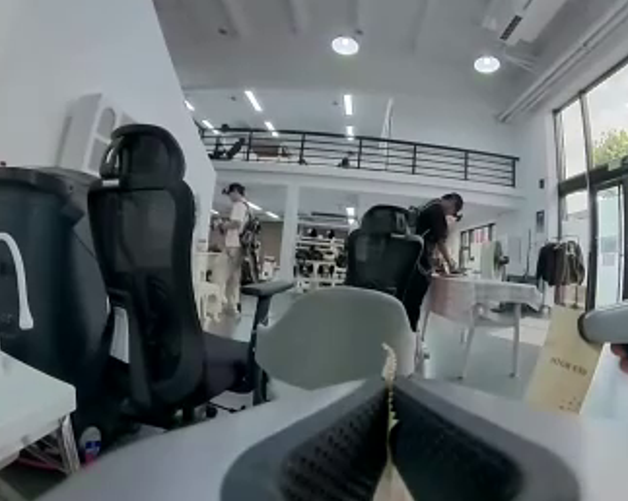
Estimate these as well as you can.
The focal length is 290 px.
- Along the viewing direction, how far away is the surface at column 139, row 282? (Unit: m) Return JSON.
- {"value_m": 0.79}
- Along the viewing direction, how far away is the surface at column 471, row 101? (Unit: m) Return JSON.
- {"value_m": 5.02}
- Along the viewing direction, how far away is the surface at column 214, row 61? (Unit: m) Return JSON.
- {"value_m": 5.70}
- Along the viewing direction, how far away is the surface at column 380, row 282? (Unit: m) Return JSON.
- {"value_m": 1.55}
